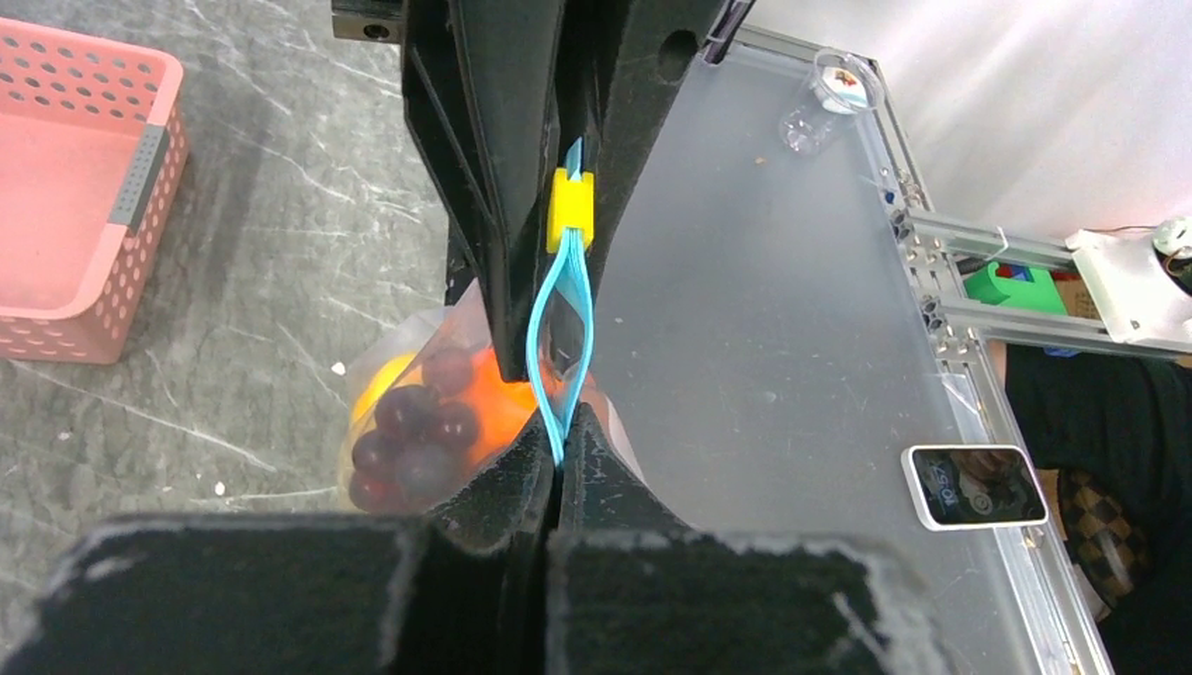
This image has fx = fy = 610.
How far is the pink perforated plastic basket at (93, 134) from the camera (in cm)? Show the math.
Actual size ≈ 21.8 cm
Edge pixels: (94, 38), (94, 362)
Size in pixels = 362 − 38 = 324 px
Depth = focal length × actual size ÷ size in pixels = 610 × 21.8 ÷ 324 = 41.0 cm
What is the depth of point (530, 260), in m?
0.130
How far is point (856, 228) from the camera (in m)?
0.694
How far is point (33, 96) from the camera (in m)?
0.430
